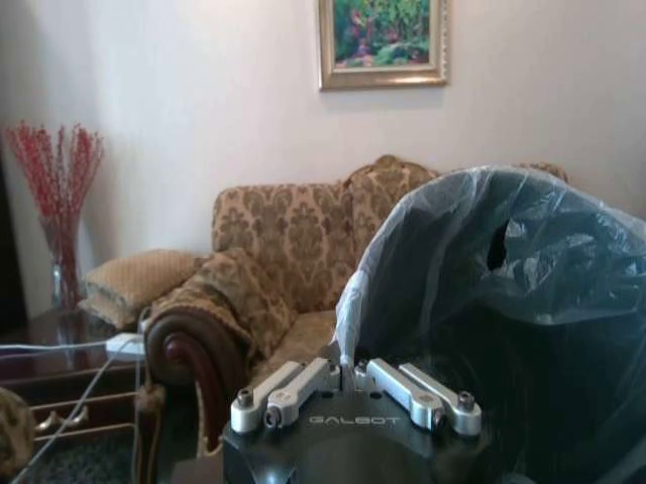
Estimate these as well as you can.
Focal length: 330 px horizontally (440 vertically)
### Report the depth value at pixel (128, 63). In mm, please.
Roughly 1886 millimetres.

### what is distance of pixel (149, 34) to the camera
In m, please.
Roughly 1.884 metres.

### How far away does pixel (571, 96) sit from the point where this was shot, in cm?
Roughly 219.3 centimetres.

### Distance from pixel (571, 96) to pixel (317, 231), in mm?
Roughly 1888 millimetres.

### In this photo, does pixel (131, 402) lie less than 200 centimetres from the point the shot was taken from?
Yes.

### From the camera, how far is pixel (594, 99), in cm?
Roughly 221.1 centimetres.

